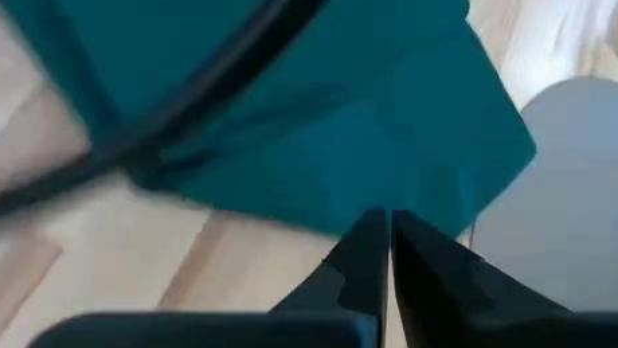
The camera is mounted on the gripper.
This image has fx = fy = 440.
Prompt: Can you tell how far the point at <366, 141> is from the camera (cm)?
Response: 24.8 cm.

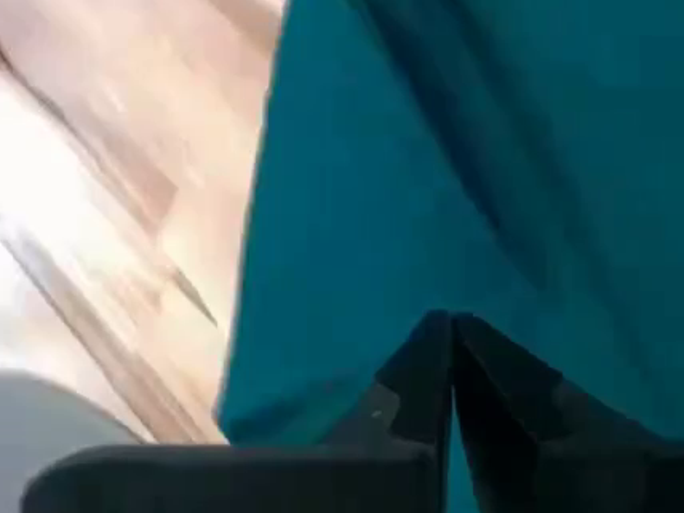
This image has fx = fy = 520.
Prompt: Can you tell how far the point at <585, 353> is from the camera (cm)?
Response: 11.2 cm.

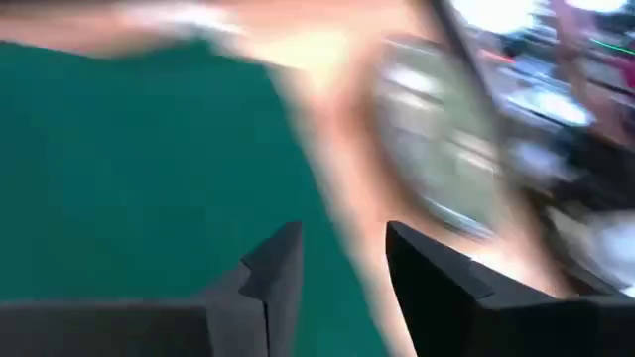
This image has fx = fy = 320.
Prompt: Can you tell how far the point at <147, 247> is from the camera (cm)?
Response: 14.9 cm.

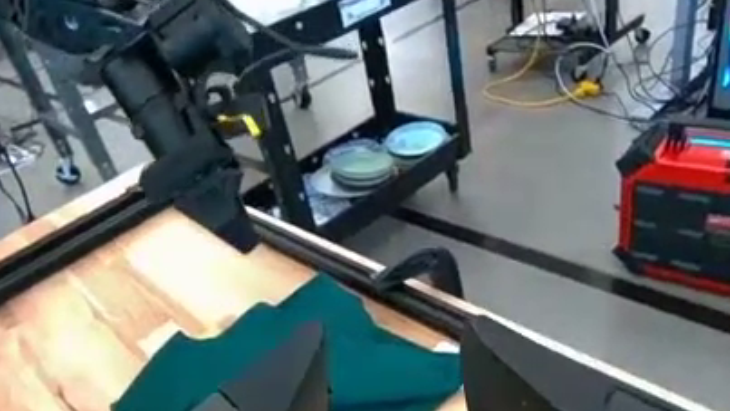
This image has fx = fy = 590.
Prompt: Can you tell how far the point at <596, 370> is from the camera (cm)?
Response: 42.6 cm.

